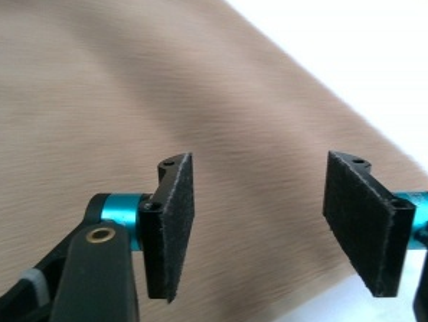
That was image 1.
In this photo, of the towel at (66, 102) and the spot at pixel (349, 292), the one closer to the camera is the spot at pixel (349, 292).
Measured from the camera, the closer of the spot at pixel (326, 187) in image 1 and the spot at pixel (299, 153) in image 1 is the spot at pixel (326, 187) in image 1.
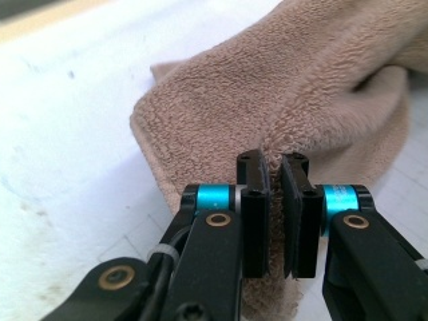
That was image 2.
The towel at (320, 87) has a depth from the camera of 6 inches.
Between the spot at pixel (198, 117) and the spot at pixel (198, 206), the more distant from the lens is the spot at pixel (198, 117).
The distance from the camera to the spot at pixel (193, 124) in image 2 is 6 inches.
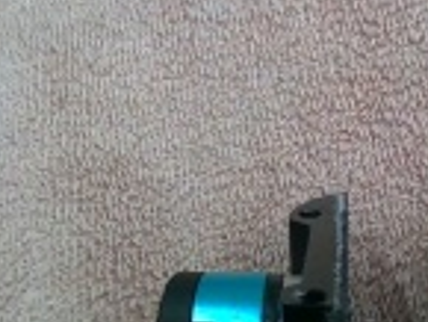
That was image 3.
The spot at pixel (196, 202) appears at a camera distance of 5 inches.
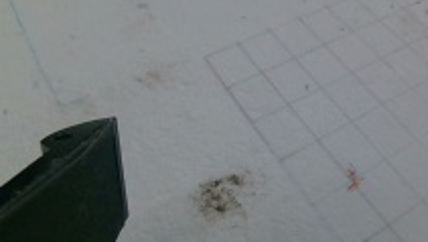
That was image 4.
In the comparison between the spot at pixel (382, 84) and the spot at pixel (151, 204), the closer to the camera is the spot at pixel (151, 204).
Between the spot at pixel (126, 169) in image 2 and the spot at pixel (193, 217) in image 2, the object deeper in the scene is the spot at pixel (126, 169) in image 2.
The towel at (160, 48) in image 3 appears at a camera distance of 6 inches.
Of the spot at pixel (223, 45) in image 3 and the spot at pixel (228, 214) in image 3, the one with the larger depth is the spot at pixel (223, 45) in image 3.
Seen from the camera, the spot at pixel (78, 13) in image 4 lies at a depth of 10 inches.
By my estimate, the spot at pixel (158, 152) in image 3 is 5 inches from the camera.
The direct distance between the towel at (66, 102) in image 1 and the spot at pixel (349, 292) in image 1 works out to 8 inches.
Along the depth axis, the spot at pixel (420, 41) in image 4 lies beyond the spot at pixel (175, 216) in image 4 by 2 inches.
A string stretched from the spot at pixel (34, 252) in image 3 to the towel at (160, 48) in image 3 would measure 2 inches.
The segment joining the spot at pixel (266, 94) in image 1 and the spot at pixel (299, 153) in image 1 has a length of 2 inches.
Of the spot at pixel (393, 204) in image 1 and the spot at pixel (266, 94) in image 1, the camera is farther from the spot at pixel (266, 94) in image 1.
